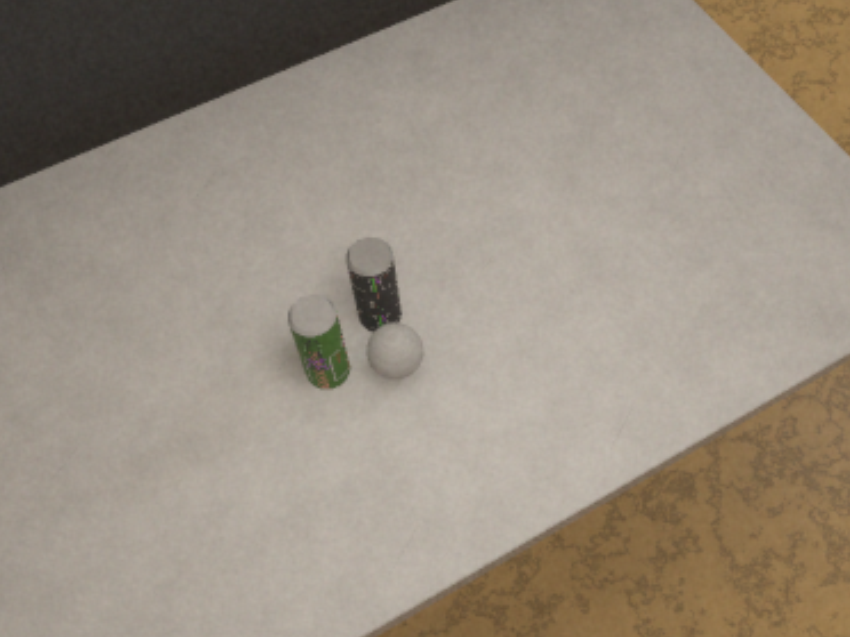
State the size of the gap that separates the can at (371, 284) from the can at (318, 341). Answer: 0.043 m.
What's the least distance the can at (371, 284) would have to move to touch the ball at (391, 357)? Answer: 0.013 m.
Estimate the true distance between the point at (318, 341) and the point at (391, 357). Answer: 0.095 m.
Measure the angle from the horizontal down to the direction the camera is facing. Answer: 59 degrees.
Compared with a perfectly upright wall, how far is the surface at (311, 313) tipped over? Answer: 90 degrees.
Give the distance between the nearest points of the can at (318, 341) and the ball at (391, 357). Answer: 0.023 m.
